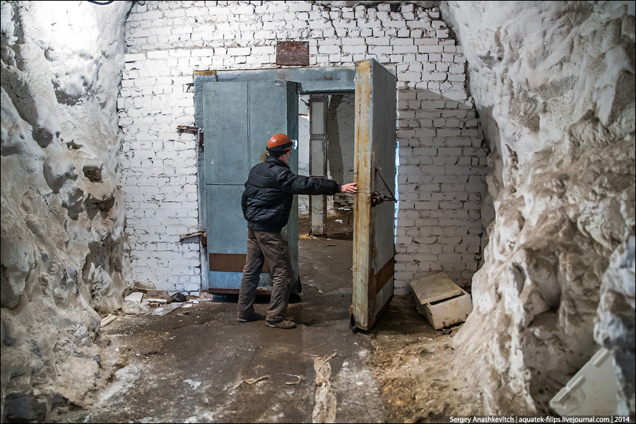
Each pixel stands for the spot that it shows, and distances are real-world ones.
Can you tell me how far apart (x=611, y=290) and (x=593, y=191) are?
1.76ft

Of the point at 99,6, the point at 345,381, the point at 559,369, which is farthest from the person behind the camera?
the point at 99,6

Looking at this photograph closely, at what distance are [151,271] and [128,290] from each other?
30 cm

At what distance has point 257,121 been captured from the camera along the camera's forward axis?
3.99 m

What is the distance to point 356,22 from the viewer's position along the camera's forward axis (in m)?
4.02

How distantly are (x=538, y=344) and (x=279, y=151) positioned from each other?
238 cm

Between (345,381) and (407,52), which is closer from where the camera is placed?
(345,381)

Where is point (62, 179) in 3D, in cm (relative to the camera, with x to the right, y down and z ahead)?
(-203, -26, 326)

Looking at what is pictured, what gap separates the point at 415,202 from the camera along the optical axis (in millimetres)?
4164

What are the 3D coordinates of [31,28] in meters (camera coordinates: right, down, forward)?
(-2.10, -1.35, 3.02)

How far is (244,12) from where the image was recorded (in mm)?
4074

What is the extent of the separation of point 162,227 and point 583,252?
3753 mm

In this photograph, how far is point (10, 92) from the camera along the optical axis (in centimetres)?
282

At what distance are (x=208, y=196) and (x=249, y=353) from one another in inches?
66.1

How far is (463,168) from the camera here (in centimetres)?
408

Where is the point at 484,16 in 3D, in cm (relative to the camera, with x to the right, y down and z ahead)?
(120, -141, 296)

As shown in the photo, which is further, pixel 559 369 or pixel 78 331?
pixel 78 331

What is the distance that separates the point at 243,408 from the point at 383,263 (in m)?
1.77

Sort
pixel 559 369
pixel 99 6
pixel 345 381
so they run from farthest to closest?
pixel 99 6, pixel 345 381, pixel 559 369

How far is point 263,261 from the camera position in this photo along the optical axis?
379cm

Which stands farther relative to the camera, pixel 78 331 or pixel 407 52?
pixel 407 52

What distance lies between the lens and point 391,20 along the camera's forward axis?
3986 millimetres

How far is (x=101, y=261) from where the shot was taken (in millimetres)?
3955
